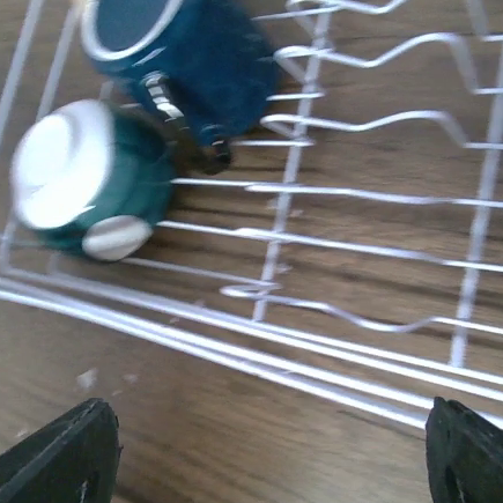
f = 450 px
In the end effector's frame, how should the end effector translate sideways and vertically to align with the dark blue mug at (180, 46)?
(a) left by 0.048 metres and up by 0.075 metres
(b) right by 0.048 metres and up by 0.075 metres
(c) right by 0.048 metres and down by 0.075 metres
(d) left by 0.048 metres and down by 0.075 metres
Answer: a
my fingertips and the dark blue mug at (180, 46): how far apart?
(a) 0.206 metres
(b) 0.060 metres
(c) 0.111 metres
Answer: a
